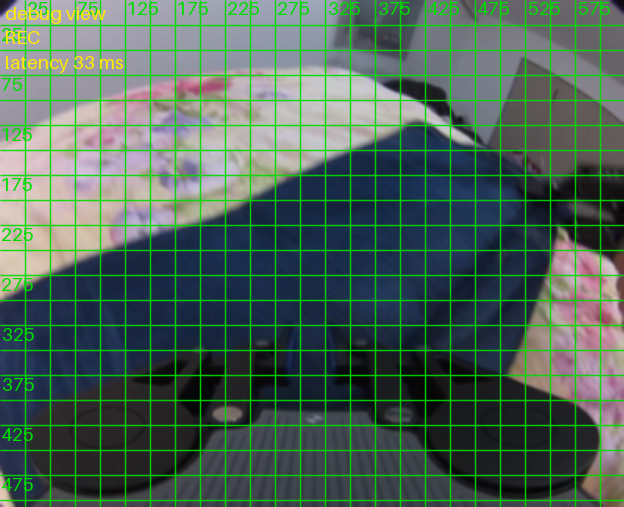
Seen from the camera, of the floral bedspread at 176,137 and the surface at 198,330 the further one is the floral bedspread at 176,137.
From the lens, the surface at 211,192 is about 11.2in away.
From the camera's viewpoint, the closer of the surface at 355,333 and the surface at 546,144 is the surface at 355,333.
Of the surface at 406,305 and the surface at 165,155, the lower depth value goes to the surface at 406,305.
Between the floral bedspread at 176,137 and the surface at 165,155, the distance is 1.9in.
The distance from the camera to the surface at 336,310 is 7.7in.
